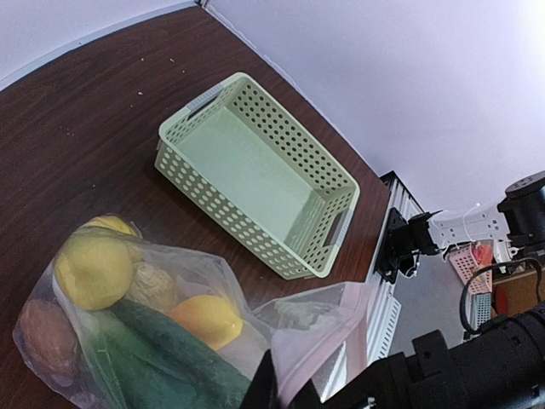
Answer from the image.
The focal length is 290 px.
From the camera, how far is pixel (215, 237)?
40.3 centimetres
How much further away from here is pixel (456, 123) than pixel (30, 190)?
31.3 centimetres
Between pixel (360, 388) and pixel (30, 190), how far is it?
40.5 centimetres
